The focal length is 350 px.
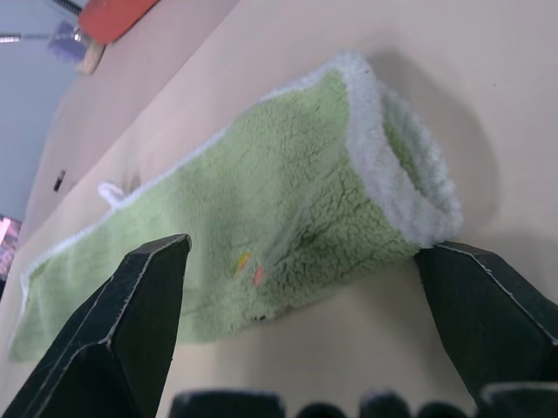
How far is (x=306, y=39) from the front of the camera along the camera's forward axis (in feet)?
0.564

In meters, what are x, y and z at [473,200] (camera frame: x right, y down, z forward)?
(0.053, -0.002, 0.093)

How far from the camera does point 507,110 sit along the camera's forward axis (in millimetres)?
97

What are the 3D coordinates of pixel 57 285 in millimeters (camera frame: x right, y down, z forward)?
(-163, 58, 256)

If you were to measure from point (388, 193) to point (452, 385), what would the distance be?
1.90 inches

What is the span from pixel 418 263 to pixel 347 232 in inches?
0.75

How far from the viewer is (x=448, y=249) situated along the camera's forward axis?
0.261 feet

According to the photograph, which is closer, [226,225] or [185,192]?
[226,225]

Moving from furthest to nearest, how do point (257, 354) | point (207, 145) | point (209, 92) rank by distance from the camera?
1. point (209, 92)
2. point (207, 145)
3. point (257, 354)

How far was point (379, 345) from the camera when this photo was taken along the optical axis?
0.095 meters

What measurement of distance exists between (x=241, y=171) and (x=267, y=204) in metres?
0.028

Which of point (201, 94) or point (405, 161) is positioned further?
point (201, 94)

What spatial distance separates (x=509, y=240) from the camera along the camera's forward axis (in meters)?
0.087

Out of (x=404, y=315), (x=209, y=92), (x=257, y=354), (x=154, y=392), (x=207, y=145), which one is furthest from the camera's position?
(x=209, y=92)

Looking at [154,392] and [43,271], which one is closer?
[154,392]

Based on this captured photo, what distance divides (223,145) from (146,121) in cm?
19.2

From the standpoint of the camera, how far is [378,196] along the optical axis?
8.3 centimetres

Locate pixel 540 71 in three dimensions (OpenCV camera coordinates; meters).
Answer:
(0.074, -0.038, 0.095)

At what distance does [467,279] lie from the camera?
0.241ft

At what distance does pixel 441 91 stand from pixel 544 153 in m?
0.036

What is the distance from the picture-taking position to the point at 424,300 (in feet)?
0.296

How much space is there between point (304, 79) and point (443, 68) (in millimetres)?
48

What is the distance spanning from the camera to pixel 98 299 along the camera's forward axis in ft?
0.211
